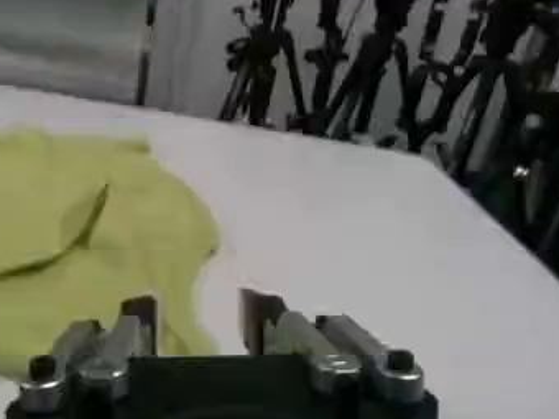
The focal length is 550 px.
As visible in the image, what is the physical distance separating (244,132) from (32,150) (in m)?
0.30

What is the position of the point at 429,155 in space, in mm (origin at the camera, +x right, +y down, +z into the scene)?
(390, -145, 1524)

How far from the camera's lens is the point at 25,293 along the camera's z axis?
1.025 feet

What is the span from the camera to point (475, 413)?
0.32 m

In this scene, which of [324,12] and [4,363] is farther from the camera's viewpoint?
[324,12]

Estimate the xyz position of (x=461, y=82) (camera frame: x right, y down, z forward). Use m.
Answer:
(0.438, -0.312, 1.417)

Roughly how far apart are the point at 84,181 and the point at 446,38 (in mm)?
1339

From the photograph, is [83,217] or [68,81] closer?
[83,217]

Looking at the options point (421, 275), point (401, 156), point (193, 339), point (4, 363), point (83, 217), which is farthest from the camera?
point (401, 156)

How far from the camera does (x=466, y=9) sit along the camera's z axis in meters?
1.63

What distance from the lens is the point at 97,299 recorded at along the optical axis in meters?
0.33

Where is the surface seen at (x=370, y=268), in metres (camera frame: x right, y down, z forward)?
(0.070, 0.047, 0.452)

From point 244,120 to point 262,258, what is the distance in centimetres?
85.3

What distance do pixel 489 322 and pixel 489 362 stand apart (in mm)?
52

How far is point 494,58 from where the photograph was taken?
133.4 centimetres

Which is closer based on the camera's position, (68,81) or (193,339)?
(193,339)

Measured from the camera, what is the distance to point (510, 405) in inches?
13.24

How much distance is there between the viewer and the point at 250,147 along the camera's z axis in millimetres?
675

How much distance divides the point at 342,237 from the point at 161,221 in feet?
0.53

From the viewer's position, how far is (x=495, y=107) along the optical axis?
136.4cm

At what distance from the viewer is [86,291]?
330 mm

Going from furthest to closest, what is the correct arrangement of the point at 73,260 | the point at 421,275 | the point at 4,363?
the point at 421,275 > the point at 73,260 > the point at 4,363

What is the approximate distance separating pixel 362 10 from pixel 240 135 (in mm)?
807
